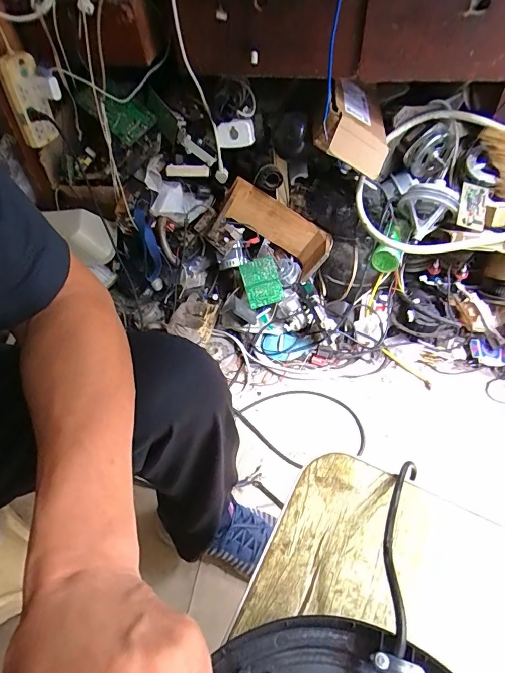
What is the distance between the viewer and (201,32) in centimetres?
79.0

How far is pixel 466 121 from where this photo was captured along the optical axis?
963mm

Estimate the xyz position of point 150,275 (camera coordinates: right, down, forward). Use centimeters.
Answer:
(-28.4, -16.9, 108.4)

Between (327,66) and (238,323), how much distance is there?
1.982ft

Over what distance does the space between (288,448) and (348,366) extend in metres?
0.29

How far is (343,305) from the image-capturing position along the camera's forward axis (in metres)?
1.08

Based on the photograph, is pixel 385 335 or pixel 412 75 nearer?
pixel 412 75

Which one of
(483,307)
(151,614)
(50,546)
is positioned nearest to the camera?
(151,614)

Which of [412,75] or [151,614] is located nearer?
[151,614]

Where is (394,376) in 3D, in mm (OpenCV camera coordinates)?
(365, 103, 1001)

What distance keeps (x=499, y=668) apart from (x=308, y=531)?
147 millimetres

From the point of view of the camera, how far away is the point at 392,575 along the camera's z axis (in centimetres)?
24.9

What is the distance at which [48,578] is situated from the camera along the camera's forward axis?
205mm

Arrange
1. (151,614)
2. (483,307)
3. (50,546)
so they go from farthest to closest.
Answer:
(483,307) → (50,546) → (151,614)

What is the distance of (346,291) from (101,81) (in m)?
0.76

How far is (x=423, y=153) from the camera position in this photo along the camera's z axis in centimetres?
96.1

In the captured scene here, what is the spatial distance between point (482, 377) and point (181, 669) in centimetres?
102.8

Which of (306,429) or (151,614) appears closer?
(151,614)

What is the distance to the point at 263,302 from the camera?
101.9 cm

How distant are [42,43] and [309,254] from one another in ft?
2.49

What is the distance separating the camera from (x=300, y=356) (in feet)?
3.38

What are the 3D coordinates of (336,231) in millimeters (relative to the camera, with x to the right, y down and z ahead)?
(224, -282, 1040)

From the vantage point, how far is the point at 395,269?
100.4 cm
